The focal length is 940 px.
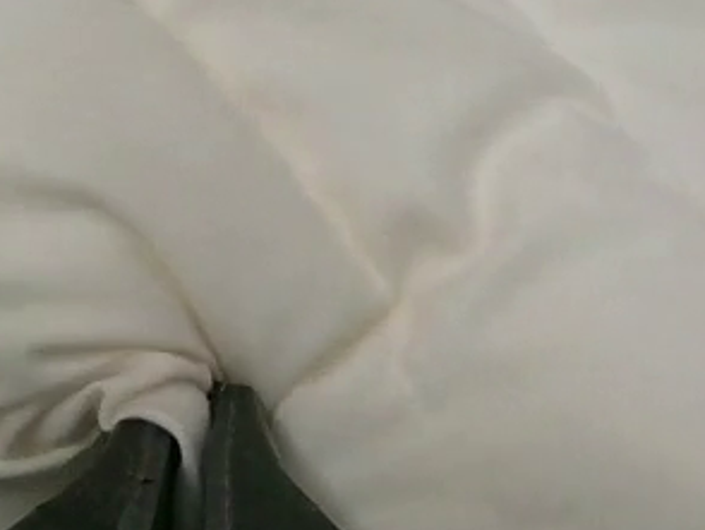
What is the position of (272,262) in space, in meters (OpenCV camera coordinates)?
(-0.014, 0.000, 0.158)

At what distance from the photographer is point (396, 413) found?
0.157 metres

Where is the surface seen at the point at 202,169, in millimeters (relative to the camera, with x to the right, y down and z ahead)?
(-26, -16, 161)

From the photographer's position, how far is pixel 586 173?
18.5cm

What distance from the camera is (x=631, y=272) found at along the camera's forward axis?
0.584ft

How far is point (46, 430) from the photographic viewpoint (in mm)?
136

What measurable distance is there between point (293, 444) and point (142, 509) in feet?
0.200

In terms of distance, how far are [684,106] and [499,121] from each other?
0.043 m

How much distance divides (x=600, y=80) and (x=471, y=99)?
3.3 cm

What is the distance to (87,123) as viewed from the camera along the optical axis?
0.511ft

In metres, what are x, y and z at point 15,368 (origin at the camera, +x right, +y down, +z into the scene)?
(-0.050, 0.015, 0.136)

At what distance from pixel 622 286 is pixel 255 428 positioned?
0.272 ft

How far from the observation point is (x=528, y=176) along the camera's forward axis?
18.1 cm

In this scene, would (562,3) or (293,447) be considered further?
(562,3)

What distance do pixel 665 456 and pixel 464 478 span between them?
1.41 inches

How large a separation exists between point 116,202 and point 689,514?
0.108 m

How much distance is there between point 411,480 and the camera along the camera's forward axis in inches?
6.05

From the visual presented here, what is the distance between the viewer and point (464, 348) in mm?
164

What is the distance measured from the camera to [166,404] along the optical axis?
0.130m
